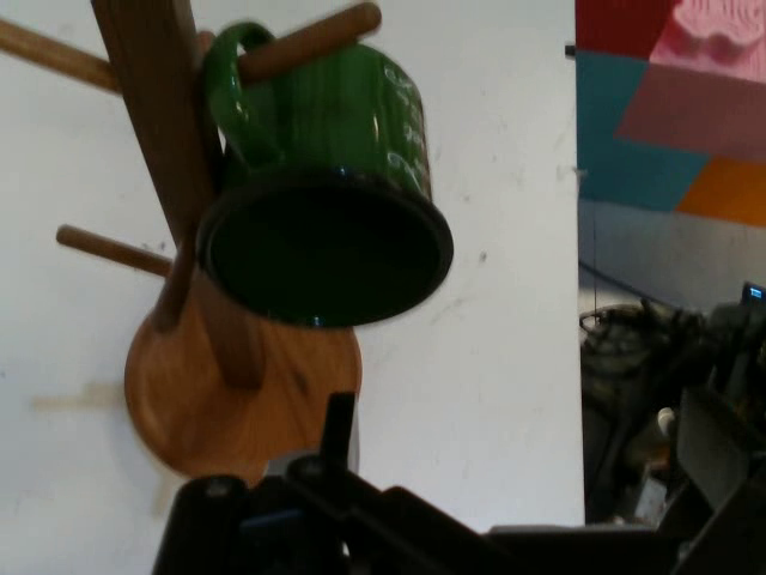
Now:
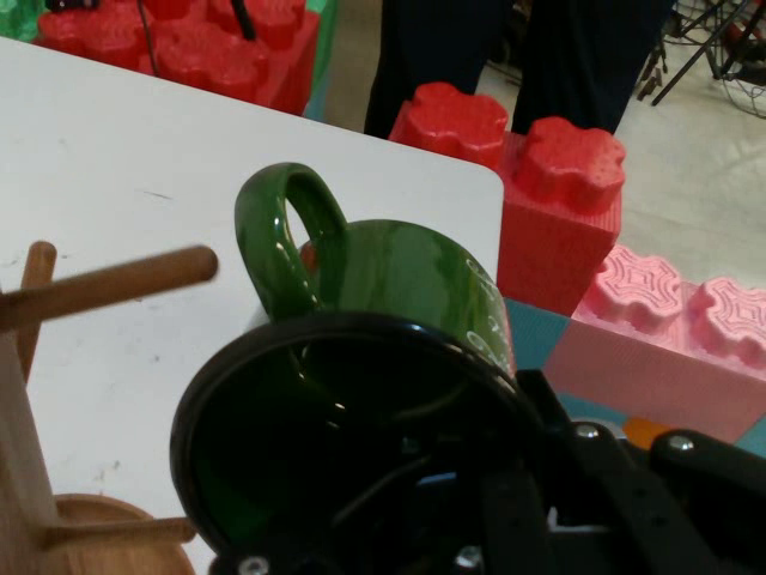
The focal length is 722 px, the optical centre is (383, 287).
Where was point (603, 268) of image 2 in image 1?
[680, 2]
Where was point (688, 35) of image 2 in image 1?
out of view
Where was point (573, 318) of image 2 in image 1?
[651, 60]
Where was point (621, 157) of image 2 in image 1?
out of view
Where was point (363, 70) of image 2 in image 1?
out of view
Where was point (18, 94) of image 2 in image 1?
out of view
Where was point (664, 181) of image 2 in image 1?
out of view
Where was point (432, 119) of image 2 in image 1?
out of view
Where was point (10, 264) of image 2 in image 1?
hidden
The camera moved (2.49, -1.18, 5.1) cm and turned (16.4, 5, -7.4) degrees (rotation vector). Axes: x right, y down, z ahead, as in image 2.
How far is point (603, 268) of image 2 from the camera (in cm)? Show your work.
Same point in image 1: (680, 2)
Lens distortion: small
With the camera's turn undone = (680, 2) rotated by (-16.4, -5, 7.4) degrees = (612, 259)
Shift in x = 612 − 603 = 9 px, too small to triangulate
Depth ≈ 98.7 cm
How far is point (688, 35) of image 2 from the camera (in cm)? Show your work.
Same point in image 1: out of view, so can't triangulate
Depth ≈ 250.0 cm
